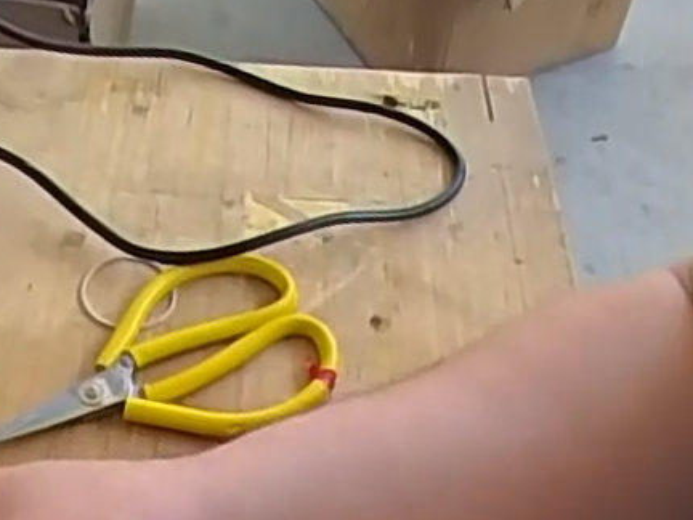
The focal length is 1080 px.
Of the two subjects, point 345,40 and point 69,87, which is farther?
point 345,40

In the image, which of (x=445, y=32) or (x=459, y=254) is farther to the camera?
(x=445, y=32)

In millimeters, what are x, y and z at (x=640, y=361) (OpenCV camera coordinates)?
(109, 38, 408)

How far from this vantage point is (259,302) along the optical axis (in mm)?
515

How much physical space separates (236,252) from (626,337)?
0.617 feet

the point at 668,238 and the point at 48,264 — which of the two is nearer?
the point at 48,264

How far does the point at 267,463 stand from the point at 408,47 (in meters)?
1.33

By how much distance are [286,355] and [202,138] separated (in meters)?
0.15

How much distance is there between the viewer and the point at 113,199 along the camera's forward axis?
1.783ft

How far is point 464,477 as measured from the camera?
37.8 centimetres

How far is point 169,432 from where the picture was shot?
0.46m

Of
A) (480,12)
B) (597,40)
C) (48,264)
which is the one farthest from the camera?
(597,40)

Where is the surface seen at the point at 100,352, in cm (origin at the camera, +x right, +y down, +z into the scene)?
(-11.1, 4.2, 48.2)

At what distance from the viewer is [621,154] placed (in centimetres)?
167.3

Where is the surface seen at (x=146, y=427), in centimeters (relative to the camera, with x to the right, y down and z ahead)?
(-8.6, 7.2, 45.9)

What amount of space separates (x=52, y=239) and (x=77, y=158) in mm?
53

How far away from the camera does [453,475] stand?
0.38 m

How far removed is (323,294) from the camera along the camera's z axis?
1.713 feet

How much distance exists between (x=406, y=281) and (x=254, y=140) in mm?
119

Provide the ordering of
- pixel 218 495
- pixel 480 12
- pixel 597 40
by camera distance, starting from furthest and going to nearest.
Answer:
pixel 597 40
pixel 480 12
pixel 218 495

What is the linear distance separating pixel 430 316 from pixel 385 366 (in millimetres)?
38

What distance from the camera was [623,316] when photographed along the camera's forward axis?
42.9 centimetres

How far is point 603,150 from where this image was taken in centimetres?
166.2
